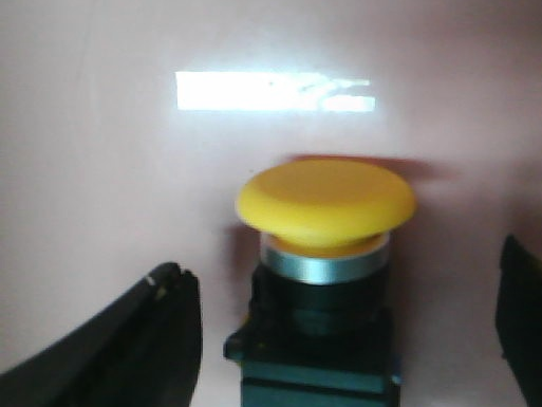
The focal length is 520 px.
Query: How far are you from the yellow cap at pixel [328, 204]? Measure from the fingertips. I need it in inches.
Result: about 1 in
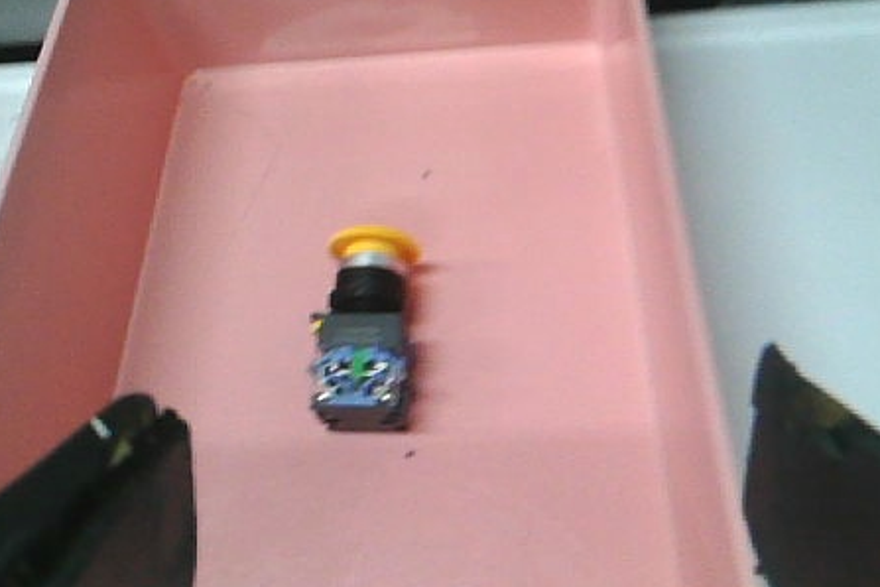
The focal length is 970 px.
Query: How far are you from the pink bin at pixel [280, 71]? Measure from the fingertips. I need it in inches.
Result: about 16 in
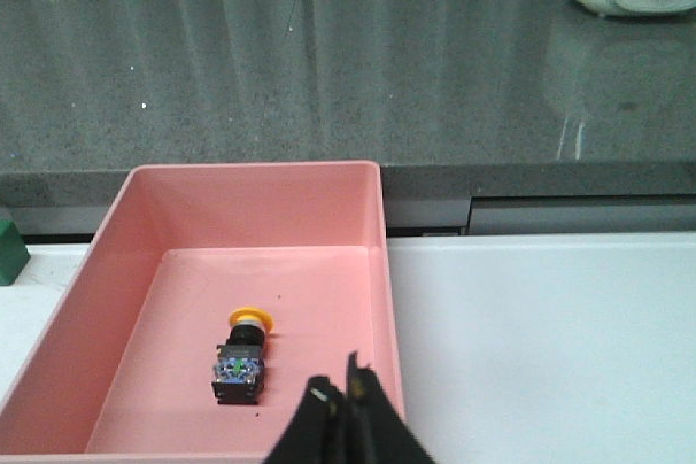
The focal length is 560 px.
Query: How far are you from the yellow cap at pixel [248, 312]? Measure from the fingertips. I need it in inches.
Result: about 15 in
